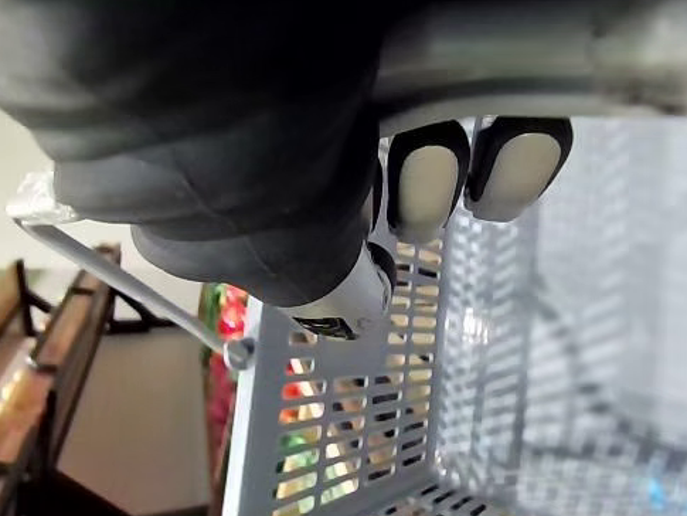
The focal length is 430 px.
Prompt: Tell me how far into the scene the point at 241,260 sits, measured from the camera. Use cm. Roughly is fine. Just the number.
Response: 8

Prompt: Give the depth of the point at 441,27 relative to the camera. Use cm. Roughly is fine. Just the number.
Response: 6

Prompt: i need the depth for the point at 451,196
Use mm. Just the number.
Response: 105

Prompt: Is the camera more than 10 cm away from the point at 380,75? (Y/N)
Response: N.

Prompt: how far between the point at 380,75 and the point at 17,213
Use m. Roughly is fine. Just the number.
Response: 0.12

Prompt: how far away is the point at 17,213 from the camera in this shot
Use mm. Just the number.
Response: 128

